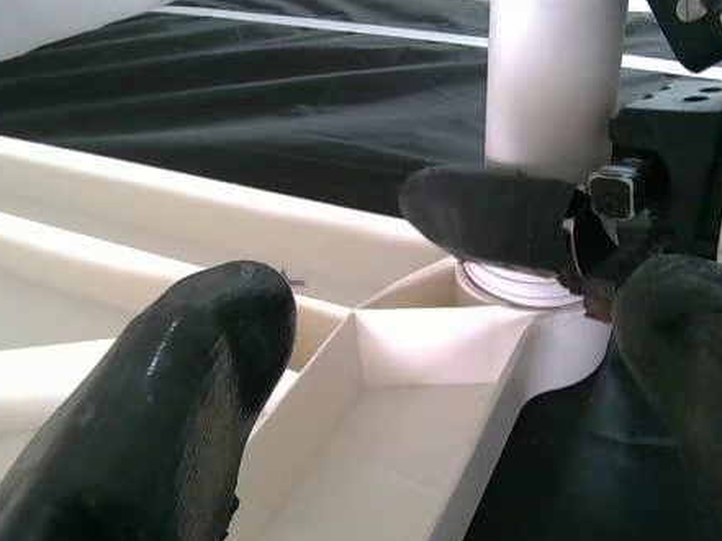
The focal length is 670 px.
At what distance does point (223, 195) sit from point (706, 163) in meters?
0.175

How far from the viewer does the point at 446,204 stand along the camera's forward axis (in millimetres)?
185

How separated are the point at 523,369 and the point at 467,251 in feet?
0.134

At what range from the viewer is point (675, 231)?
15.3 cm

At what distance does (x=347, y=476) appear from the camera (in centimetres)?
17.2

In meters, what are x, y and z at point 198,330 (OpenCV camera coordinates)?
(-0.018, 0.006, 0.073)

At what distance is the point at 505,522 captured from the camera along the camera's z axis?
0.180 meters

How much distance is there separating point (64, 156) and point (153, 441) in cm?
26.2

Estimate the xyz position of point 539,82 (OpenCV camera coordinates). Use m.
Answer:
(0.045, -0.047, 0.166)

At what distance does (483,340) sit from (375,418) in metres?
0.039

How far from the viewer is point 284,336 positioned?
96 millimetres

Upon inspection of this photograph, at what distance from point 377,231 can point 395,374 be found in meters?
0.054

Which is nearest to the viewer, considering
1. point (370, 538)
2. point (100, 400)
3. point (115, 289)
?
point (100, 400)

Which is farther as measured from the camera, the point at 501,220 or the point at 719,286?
the point at 501,220

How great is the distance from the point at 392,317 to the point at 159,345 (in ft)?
0.441

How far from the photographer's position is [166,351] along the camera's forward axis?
0.225ft

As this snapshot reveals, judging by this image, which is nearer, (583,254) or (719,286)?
(719,286)

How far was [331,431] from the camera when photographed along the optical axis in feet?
0.612

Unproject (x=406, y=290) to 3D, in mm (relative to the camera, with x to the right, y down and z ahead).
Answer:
(14, 6, 205)

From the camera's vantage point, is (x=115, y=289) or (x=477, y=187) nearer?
(x=477, y=187)

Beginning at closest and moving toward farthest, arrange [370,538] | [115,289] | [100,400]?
[100,400], [370,538], [115,289]

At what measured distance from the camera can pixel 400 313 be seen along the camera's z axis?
0.649 ft

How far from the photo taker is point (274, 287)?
9.2 centimetres
